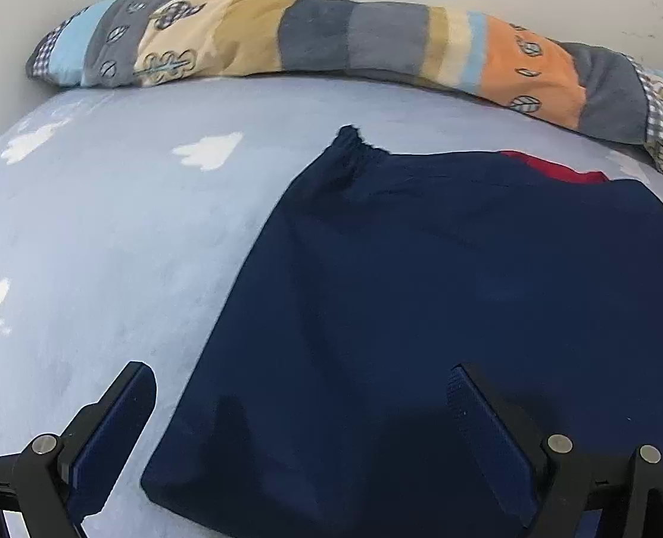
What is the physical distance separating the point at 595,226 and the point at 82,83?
0.873m

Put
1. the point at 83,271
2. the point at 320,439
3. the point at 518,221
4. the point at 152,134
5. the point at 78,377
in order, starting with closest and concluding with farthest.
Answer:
the point at 320,439 → the point at 78,377 → the point at 83,271 → the point at 518,221 → the point at 152,134

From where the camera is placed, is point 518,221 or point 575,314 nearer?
point 575,314

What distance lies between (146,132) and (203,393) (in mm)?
387

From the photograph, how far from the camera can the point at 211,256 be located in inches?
9.93

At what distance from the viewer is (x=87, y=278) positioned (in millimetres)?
233

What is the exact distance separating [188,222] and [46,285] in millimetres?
131

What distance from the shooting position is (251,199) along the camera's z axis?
30.2cm

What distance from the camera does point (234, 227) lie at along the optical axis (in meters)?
0.276

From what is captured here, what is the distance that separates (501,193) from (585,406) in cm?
19.0

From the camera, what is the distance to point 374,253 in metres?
0.244

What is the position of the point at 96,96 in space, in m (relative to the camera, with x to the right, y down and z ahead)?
(-0.452, -0.339, 0.547)

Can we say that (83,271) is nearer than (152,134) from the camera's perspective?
Yes

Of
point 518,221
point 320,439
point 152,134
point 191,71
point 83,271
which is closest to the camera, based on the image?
point 320,439

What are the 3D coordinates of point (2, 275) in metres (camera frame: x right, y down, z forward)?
(-0.292, 0.007, 0.229)

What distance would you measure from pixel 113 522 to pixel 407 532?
138 mm

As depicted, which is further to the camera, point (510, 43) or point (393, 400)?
point (510, 43)

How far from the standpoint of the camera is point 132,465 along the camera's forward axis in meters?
0.145

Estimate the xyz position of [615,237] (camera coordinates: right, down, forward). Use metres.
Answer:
(0.251, -0.025, 0.250)

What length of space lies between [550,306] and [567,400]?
0.068 m

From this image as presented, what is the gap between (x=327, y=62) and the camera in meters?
0.502

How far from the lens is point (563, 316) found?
8.16 inches

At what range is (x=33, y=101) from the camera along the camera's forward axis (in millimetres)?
588
